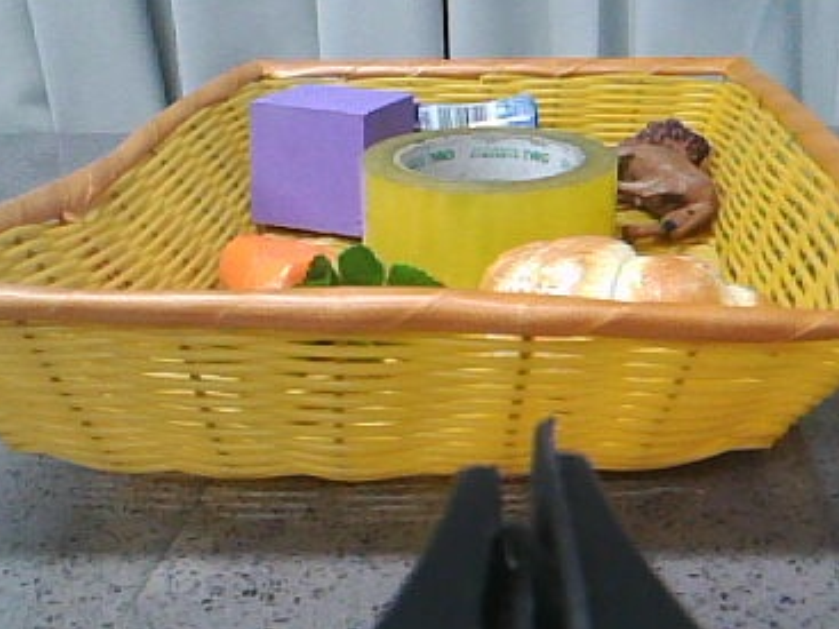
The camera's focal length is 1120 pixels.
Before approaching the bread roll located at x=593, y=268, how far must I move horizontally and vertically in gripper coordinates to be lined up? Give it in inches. 0.8 in to the right, 2.0 in down
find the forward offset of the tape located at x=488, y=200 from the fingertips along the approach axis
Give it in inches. 12.2 in
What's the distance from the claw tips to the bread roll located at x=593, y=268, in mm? 214 mm
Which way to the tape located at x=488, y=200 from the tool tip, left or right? left
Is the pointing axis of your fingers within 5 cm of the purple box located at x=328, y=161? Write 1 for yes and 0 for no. 0
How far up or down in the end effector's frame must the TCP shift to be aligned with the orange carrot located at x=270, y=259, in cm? 6.9 cm down
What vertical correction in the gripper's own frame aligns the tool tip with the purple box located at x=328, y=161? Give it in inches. 3.0 in down
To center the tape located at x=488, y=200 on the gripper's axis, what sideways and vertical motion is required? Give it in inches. 0.5 in to the left, 2.6 in down
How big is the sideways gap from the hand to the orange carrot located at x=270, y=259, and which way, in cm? 8.4 cm to the left
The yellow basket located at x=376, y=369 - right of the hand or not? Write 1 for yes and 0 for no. 0
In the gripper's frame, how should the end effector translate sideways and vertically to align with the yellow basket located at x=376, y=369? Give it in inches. 1.4 in to the left, 2.2 in down
